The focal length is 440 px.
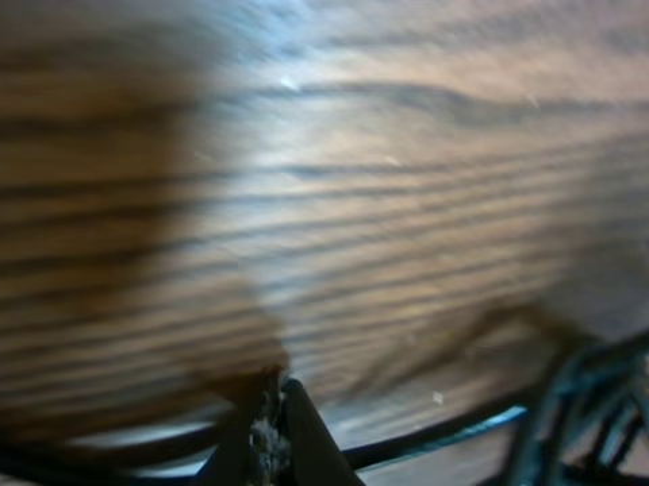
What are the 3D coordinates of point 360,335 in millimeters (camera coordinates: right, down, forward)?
(8, 21, 100)

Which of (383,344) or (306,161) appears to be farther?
(383,344)

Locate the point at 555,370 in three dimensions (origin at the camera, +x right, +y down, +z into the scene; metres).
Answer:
(0.066, 0.037, 0.133)

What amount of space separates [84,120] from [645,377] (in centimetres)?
17.7

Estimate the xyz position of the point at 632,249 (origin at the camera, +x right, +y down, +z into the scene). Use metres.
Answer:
(0.084, 0.002, 0.128)

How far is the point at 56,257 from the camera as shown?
0.225 feet

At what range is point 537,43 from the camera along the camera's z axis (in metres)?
0.093

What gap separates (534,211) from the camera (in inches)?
4.26

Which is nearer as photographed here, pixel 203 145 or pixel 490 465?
pixel 203 145

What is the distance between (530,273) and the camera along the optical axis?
115 mm

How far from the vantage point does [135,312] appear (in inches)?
3.04

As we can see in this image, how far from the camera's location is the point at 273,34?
7.1cm

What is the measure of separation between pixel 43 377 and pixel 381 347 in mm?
70

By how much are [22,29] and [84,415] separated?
0.067 metres

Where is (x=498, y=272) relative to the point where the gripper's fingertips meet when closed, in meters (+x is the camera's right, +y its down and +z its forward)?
(0.052, -0.027, 0.015)

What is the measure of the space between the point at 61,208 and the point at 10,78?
2.0 cm

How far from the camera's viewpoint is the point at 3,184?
62mm

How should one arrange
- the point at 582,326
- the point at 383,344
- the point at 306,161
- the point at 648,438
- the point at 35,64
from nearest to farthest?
the point at 35,64 < the point at 306,161 < the point at 383,344 < the point at 582,326 < the point at 648,438

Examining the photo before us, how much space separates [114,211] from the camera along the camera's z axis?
0.070 meters

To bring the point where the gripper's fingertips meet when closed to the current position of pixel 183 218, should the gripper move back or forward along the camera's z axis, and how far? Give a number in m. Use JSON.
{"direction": "back", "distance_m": 0.019}

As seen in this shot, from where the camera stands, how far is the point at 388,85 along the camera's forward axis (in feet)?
0.271

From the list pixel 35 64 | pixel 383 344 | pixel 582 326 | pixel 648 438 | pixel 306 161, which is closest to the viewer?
pixel 35 64

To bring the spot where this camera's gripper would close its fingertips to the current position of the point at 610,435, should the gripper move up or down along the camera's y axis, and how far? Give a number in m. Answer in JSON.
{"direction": "down", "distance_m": 0.030}

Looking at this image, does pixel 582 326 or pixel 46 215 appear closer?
pixel 46 215

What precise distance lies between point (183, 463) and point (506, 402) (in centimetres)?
9.0

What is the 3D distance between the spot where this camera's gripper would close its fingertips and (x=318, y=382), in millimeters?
10
